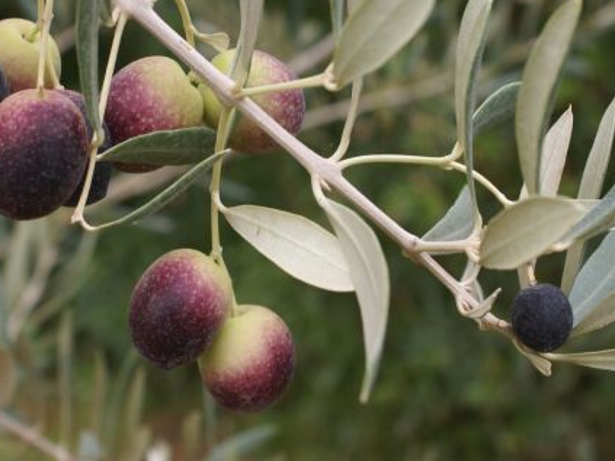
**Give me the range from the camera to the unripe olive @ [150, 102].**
approx. 337 mm

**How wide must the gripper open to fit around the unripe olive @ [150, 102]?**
approx. 18 mm

